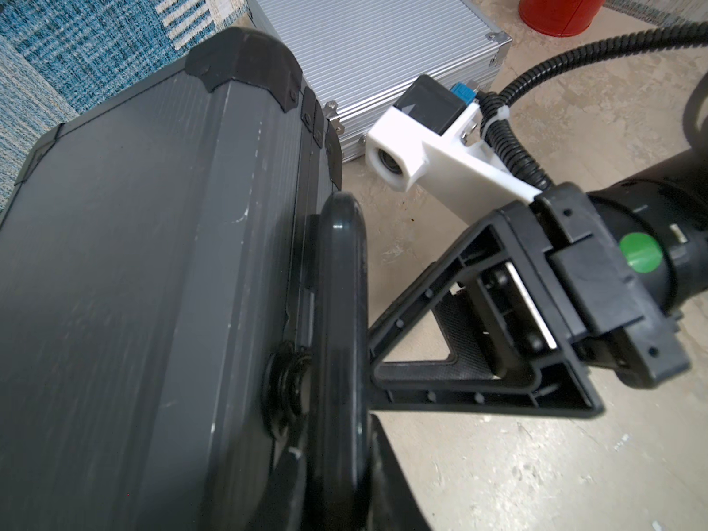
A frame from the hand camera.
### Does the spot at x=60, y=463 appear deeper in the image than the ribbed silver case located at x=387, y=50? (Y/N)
N

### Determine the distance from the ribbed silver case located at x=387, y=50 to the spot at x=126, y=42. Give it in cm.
29.4

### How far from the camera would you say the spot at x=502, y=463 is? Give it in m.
0.228

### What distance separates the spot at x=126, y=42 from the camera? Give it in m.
0.317

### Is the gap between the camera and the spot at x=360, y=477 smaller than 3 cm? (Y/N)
N

